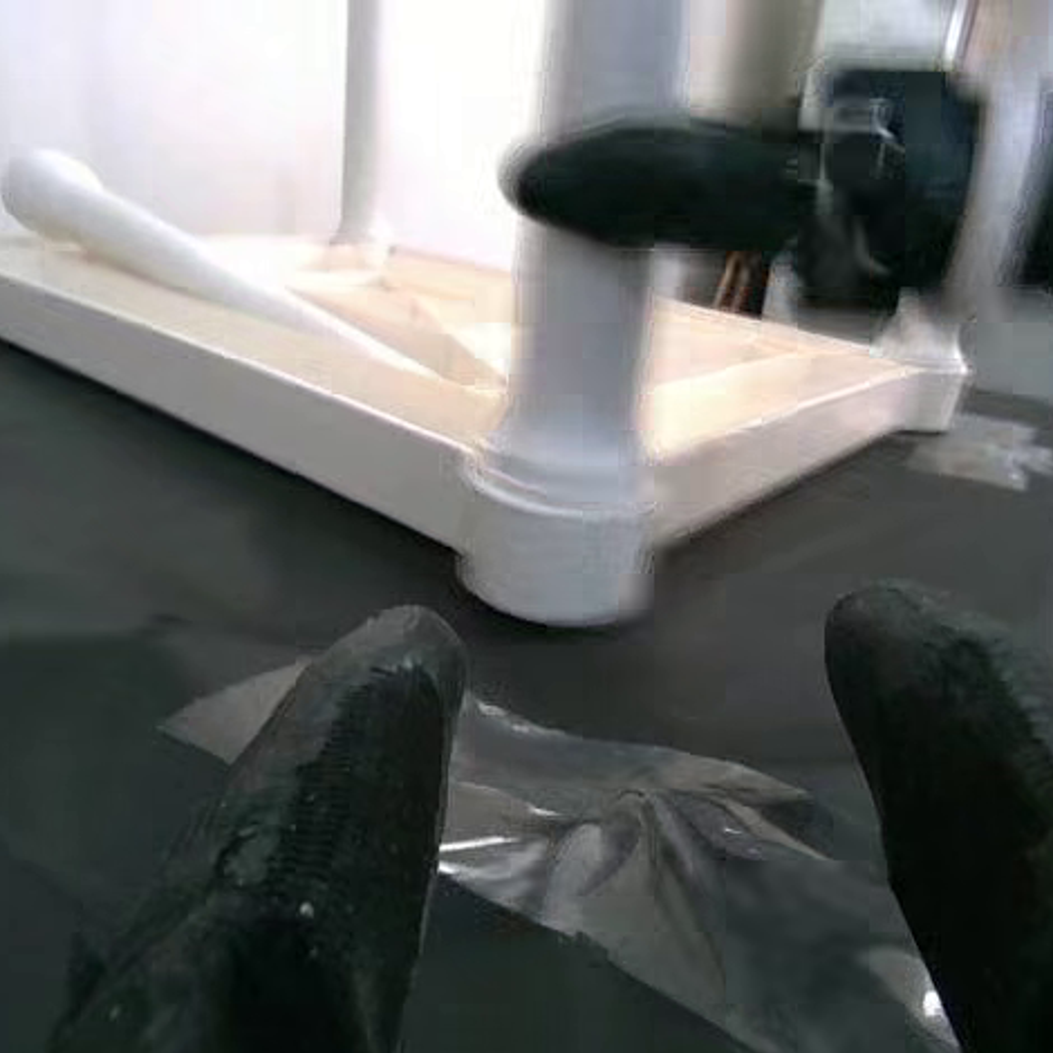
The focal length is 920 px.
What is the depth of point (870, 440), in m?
0.501
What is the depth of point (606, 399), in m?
0.245
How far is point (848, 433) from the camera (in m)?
0.464
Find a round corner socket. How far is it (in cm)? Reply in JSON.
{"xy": [561, 565], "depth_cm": 25.4}
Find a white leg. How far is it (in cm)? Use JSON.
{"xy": [561, 514], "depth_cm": 24.8}
